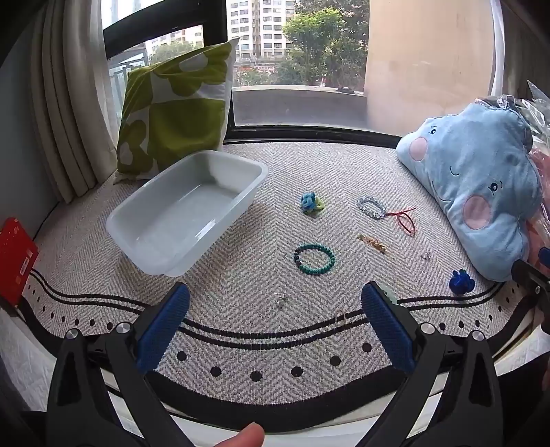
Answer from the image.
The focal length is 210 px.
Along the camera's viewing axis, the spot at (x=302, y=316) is 26.5 cm out.
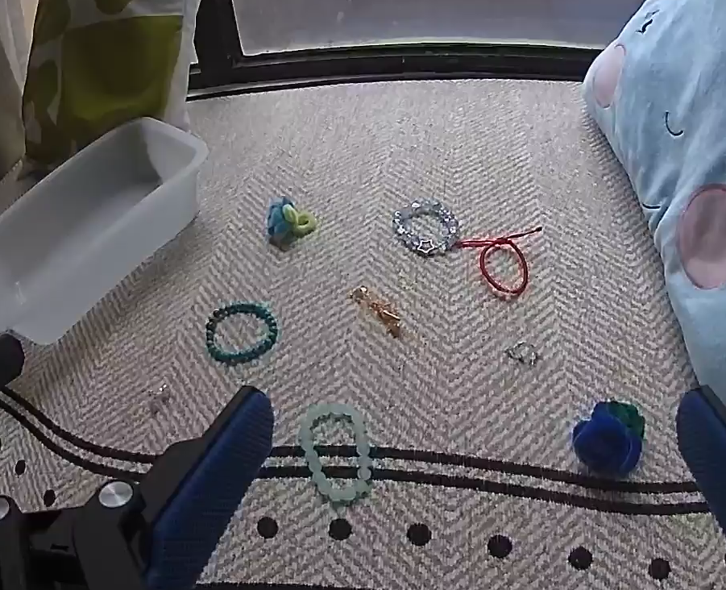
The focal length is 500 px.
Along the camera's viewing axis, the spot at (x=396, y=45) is 67.0 cm out.
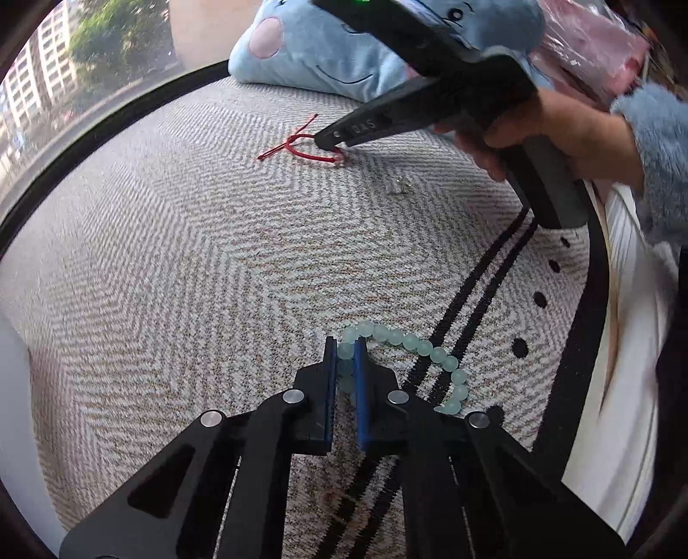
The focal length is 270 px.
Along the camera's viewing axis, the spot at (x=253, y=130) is 24.1 cm out.
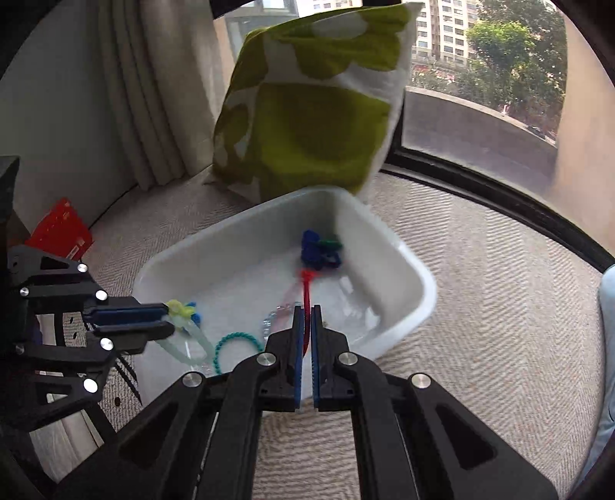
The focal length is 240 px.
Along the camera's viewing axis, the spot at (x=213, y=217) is 39.7 cm out.
